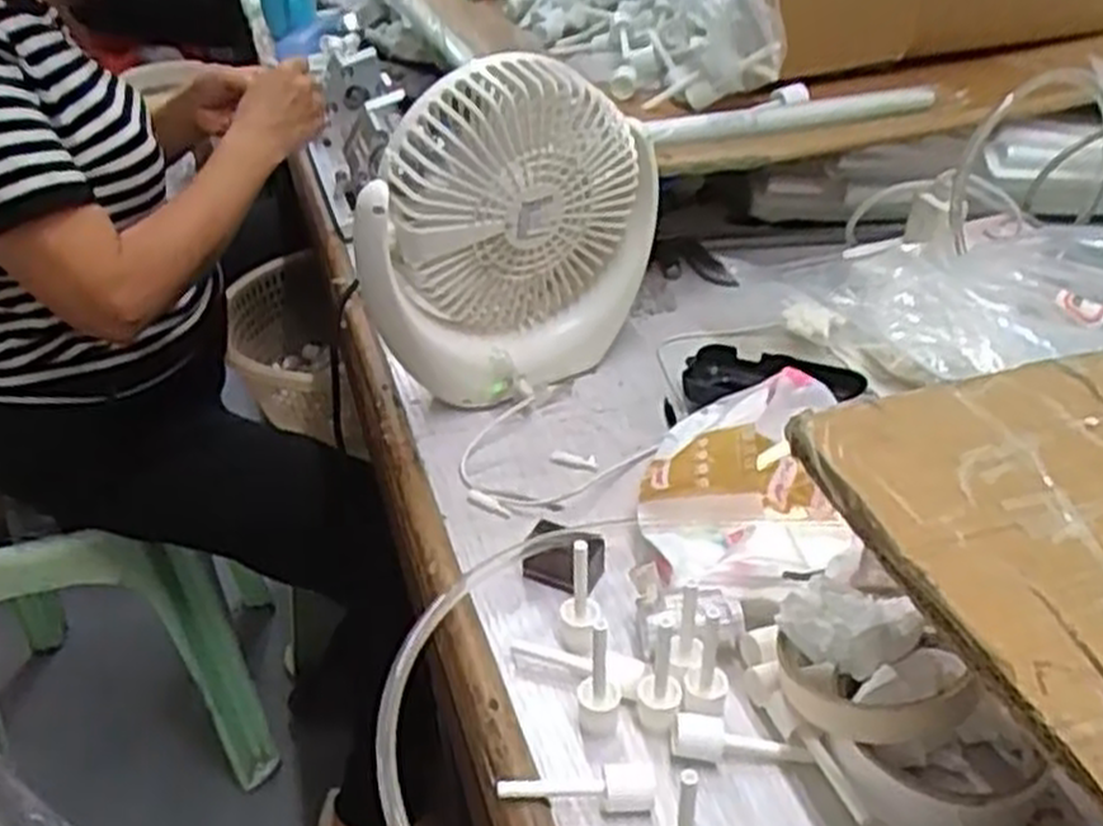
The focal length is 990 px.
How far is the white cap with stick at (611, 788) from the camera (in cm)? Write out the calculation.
Endpoints: (495, 787), (655, 787)
True size ≈ 6.7 cm
Apparent size = 655 − 495 = 160 px
Depth = focal length × true size ÷ apparent size = 990 × 6.7 ÷ 160 = 41.5 cm
